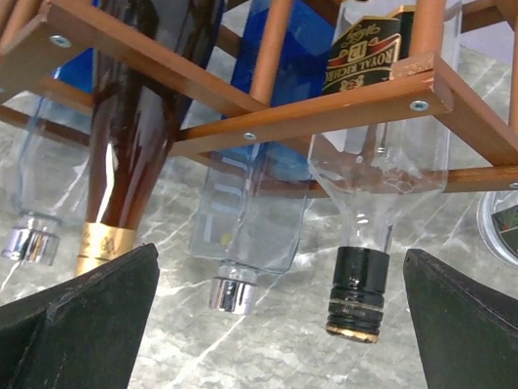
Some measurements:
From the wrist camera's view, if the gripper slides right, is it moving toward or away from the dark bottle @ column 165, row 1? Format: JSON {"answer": "away from"}
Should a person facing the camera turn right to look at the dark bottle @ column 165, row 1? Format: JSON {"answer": "yes"}
